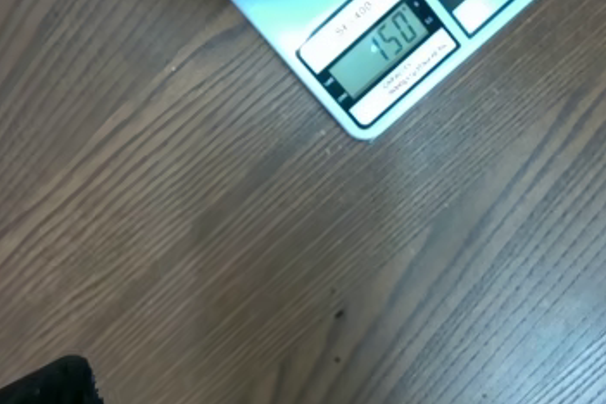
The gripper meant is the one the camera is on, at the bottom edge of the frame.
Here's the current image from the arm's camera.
(1) Wrist camera view: which way, up or down, to aim the gripper at the white scale near (380, 2)?
Solution: up
(2) Along the approach direction, how far is the white scale near (380, 2) past the fingertips? [inches]
Solution: approximately 8.9 in
